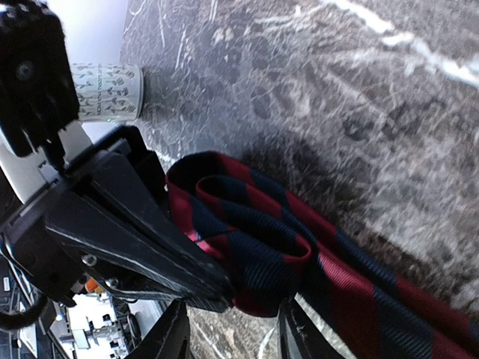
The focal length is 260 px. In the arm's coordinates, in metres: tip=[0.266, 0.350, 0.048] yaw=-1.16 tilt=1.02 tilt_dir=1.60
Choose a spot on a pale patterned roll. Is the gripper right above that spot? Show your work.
Pale patterned roll: at (105, 91)
Where the gripper would land: (300, 281)
Gap right in the image ≈ -0.272 m
Gap up in the image ≈ 0.144 m
Image right, in the arm's axes = (cos(yaw), sin(yaw)) = (cos(-1.16), sin(-1.16)) = (0.399, -0.917)
Image up, in the arm's axes = (-sin(yaw), cos(yaw)) = (0.917, 0.399)
Move = gap right · image right + gap up · image up = -0.272 · (0.399, -0.917) + 0.144 · (0.917, 0.399) = (0.024, 0.307) m
Target = tip + move = (0.266, 0.350) + (0.024, 0.307) = (0.290, 0.657) m
Distance to move = √(0.024² + 0.307²) = 0.308 m
Lined up (within 0.02 m)? 0.308 ≥ 0.02, so no
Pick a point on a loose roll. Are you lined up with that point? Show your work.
Loose roll: at (254, 224)
Where the gripper would land: (300, 281)
Gap right in the image ≈ -0.009 m
Gap up in the image ≈ 0.032 m
Image right, in the arm's axes = (cos(yaw), sin(yaw)) = (cos(-1.16), sin(-1.16)) = (0.399, -0.917)
Image up, in the arm's axes = (-sin(yaw), cos(yaw)) = (0.917, 0.399)
Move = gap right · image right + gap up · image up = -0.009 · (0.399, -0.917) + 0.032 · (0.917, 0.399) = (0.026, 0.021) m
Target = tip + move = (0.266, 0.350) + (0.026, 0.021) = (0.292, 0.371) m
Distance to move = √(0.026² + 0.021²) = 0.033 m
Lined up (within 0.02 m)? 0.033 ≥ 0.02, so no
